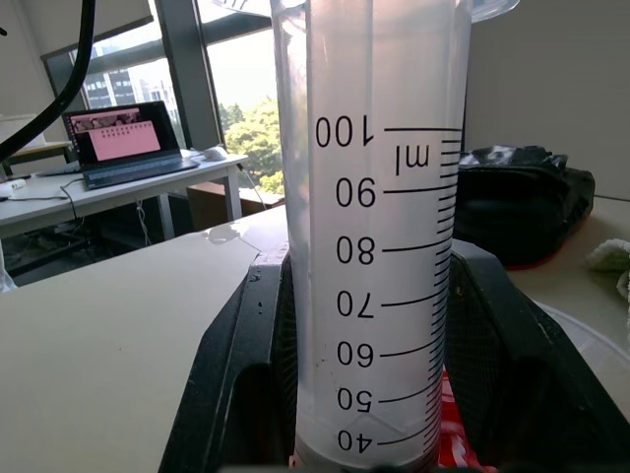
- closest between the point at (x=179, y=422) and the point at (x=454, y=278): The point at (x=179, y=422)
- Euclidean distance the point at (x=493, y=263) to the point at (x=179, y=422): 61 mm
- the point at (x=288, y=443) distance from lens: 66 mm
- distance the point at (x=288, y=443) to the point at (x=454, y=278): 43 mm
